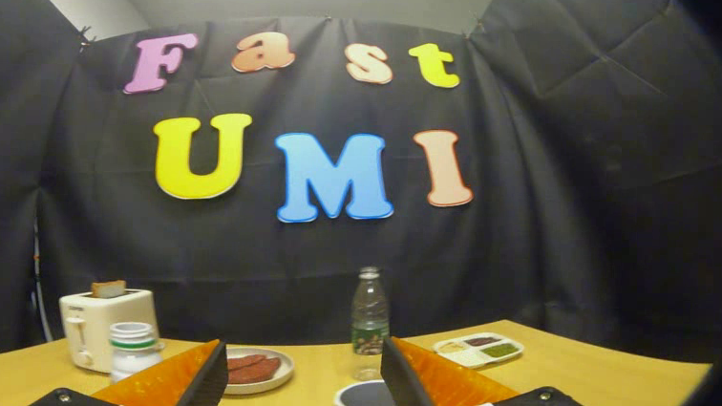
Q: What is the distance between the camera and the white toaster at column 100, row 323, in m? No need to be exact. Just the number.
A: 0.34
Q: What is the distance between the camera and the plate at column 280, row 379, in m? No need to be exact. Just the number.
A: 0.41
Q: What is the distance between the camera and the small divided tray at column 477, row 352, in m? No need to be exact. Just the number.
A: 0.51
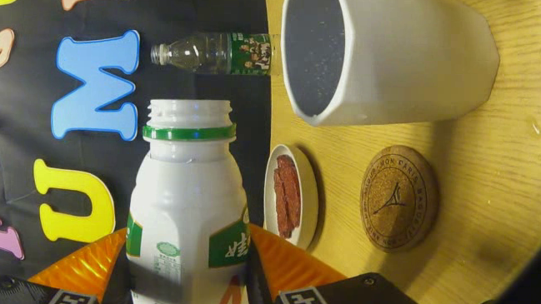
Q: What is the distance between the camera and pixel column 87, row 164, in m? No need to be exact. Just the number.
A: 0.69
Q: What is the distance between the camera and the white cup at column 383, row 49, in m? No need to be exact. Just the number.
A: 0.07
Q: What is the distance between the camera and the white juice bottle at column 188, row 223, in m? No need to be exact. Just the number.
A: 0.10
